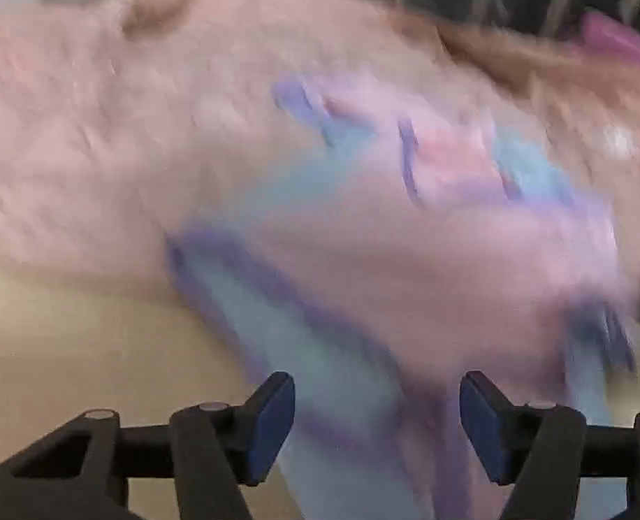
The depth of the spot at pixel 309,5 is 64.5 centimetres.
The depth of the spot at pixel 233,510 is 6.7 centimetres.
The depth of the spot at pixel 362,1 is 66.7 centimetres.
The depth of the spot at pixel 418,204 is 33.5 centimetres.
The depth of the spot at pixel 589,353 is 26.0 centimetres.
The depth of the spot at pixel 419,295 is 26.6 centimetres.
